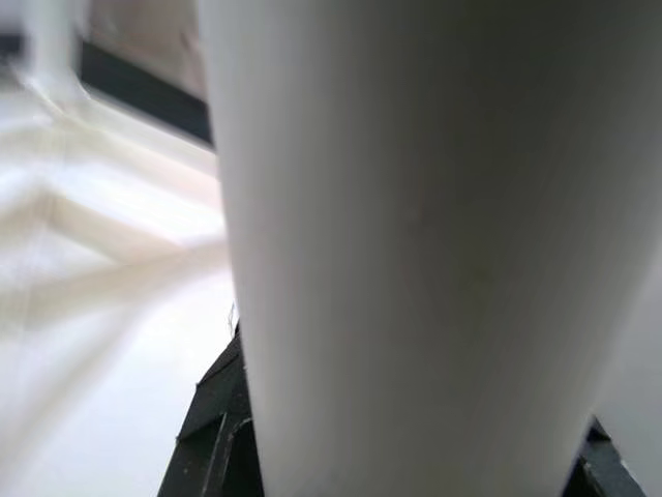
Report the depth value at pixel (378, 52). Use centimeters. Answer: 4.1 cm.
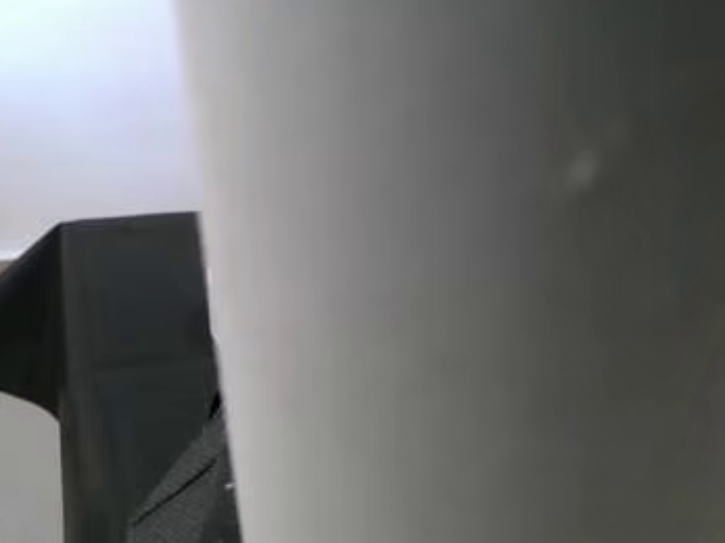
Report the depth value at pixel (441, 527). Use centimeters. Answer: 5.5 cm.
